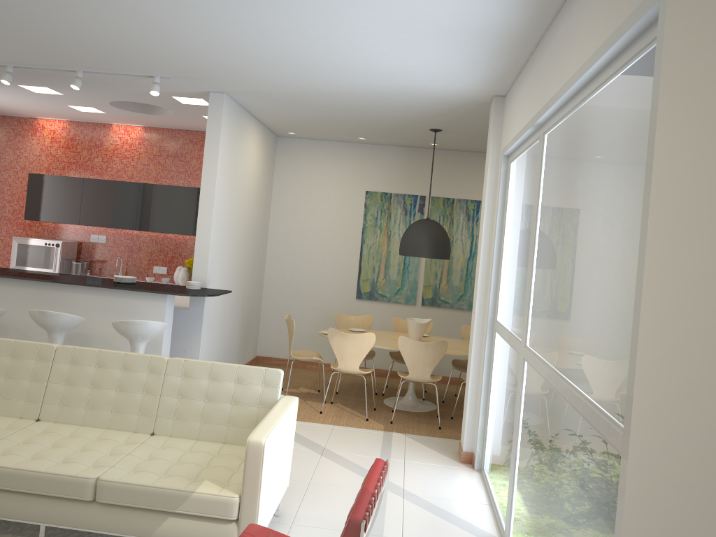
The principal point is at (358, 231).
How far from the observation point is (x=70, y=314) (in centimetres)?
568

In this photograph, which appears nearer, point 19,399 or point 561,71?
point 561,71

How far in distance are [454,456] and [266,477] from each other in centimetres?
261

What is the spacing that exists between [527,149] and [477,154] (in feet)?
13.6

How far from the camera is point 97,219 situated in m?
8.55

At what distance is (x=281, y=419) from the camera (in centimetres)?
361

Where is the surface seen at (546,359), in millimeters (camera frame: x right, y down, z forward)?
(995, 675, 3268)

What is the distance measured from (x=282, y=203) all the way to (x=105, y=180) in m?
2.46

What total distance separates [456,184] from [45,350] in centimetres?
571

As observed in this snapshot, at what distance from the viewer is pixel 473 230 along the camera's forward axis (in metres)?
8.44

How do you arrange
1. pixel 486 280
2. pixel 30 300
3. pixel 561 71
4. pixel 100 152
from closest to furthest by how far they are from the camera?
1. pixel 561 71
2. pixel 486 280
3. pixel 30 300
4. pixel 100 152

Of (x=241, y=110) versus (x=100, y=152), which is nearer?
(x=241, y=110)

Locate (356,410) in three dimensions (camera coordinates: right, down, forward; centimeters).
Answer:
(-2, 193, 669)

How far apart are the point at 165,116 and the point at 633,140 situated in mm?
6803

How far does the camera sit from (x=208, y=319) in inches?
251

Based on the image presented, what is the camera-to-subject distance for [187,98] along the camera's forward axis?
674cm

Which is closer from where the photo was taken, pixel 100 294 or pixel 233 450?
pixel 233 450

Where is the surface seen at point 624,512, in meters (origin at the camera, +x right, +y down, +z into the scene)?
(0.79, 0.83, 1.84)

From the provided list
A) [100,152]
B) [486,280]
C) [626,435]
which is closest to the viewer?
[626,435]

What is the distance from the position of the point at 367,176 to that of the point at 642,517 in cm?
711

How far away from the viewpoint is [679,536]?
4.84 ft

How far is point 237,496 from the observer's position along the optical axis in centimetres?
322

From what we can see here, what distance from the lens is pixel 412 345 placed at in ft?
20.7
